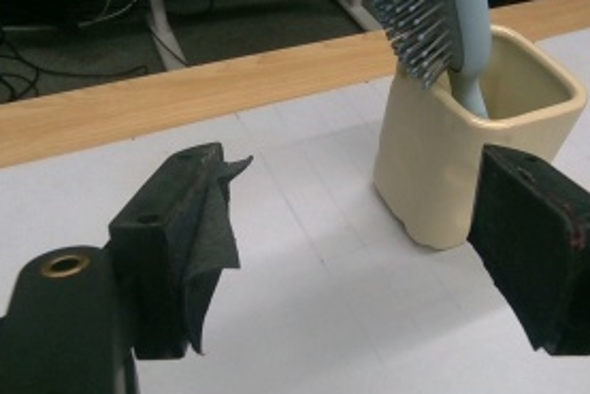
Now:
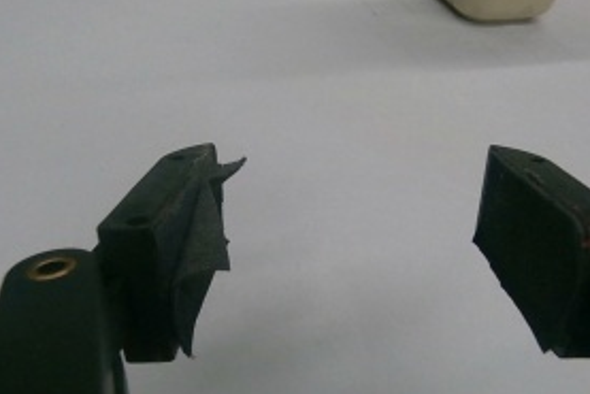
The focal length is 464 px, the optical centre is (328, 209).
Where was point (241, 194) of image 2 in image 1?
out of view
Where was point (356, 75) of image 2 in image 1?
[301, 389]
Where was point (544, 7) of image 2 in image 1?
hidden
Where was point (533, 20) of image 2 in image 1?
hidden
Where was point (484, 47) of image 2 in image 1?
[444, 292]
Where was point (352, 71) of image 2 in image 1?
[296, 382]
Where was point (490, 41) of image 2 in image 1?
[451, 277]
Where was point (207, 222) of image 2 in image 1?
on the gripper
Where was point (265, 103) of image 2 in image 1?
out of view
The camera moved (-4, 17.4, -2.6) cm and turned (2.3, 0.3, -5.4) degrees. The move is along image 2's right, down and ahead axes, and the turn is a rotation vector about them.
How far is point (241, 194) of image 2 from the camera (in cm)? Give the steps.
Match in image 1: out of view, so can't triangulate
Depth by eye ~ 18.5 cm
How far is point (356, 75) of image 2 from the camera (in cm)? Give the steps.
Match in image 1: (301, 389)
Lens distortion: small
Without the rotation = (301, 389) rotated by (-2.3, -0.3, 5.4) degrees = (280, 407)
Shift in y = 407 - 75 = 332 px
Pixels from centre = 407 - 209 = 198 px
Depth = (focal length * move down - pixels from centre * move ahead) / shift = (464 * 17.4 - 198 * (-2.6)) / 332 = (8073.6 - (-514.8)) / 332 = 8588.4 / 332 = 25.9 cm
